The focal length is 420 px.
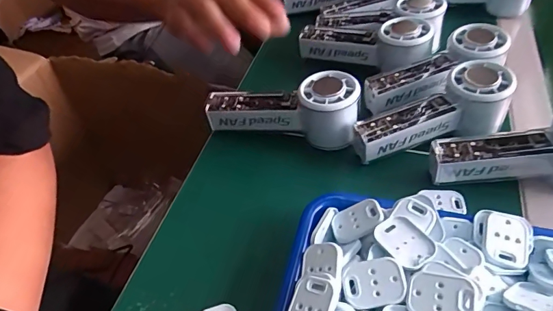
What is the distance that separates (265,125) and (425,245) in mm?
203

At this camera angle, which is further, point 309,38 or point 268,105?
point 309,38

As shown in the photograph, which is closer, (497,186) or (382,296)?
(382,296)

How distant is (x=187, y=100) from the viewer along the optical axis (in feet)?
2.614

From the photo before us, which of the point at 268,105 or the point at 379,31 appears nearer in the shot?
the point at 268,105

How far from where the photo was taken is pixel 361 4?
1.790 feet

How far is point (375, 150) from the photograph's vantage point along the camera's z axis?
0.390 m

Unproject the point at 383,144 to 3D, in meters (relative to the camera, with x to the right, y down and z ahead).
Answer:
(0.098, -0.010, 0.386)

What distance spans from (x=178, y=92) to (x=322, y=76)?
17.86 inches

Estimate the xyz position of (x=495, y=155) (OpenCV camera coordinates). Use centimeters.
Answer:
(18.3, 0.0, 35.1)

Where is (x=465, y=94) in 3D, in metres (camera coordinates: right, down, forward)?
(0.171, -0.056, 0.383)

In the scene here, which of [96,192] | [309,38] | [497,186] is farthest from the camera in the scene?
[96,192]

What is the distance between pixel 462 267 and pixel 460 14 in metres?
0.420

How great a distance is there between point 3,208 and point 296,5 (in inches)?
17.97

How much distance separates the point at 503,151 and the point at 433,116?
0.066m

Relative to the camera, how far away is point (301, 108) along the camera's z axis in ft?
1.315

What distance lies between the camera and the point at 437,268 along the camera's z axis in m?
0.269

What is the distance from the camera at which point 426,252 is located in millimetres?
281

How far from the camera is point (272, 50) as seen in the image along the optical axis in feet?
1.703

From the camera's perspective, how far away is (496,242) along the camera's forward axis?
29.6 cm

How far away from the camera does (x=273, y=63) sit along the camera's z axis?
0.545 metres

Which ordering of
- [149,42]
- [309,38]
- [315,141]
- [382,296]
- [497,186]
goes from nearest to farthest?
[382,296] < [497,186] < [315,141] < [309,38] < [149,42]

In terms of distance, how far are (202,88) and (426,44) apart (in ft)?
1.486
